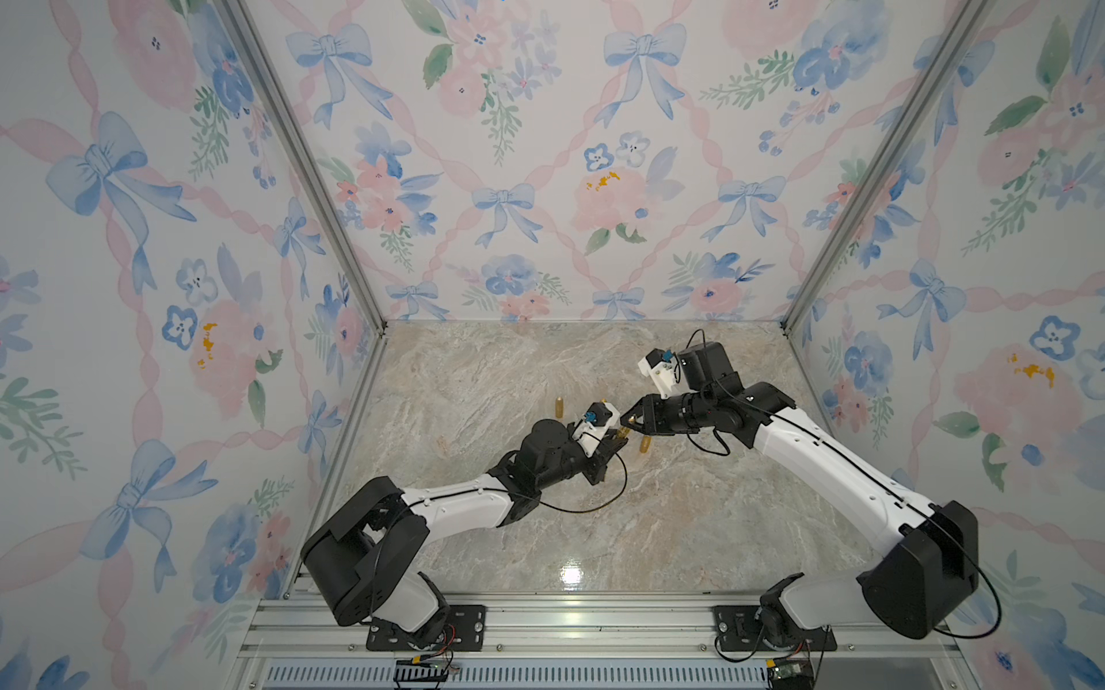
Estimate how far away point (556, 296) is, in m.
1.204
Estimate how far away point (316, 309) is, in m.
0.971
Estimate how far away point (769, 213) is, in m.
1.008
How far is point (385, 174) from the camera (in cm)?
93.2
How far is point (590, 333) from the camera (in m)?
1.215
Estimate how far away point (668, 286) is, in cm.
117.8
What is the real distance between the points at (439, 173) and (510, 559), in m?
0.818
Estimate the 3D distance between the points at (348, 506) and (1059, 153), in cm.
103.0
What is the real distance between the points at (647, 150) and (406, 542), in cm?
85.6
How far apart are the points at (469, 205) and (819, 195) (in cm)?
79.8
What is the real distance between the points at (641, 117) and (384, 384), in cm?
85.5
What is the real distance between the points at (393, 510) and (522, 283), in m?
0.789
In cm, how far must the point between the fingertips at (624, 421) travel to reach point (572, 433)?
10.4
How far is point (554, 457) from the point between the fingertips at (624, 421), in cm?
19.1
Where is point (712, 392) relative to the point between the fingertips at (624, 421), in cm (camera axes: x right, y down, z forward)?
10.0, -6.3, -17.2
